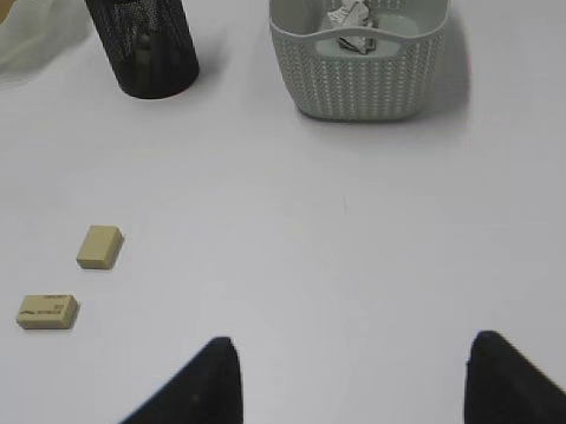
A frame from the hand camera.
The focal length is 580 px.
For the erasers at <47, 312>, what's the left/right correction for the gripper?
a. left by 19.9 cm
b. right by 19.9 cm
a.
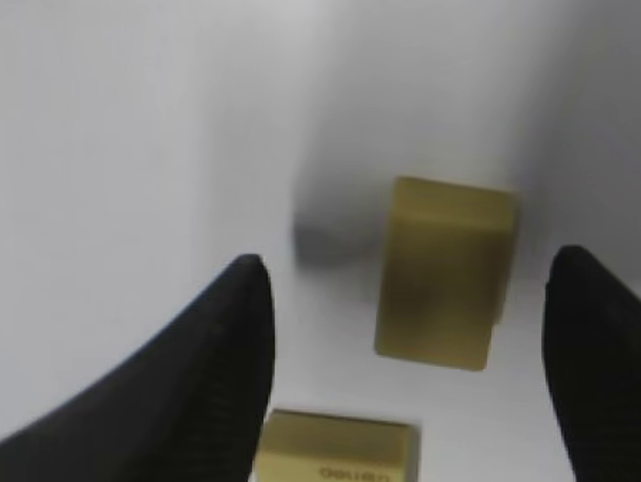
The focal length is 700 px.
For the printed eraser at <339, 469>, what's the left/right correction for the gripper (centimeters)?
left by 1.5 cm
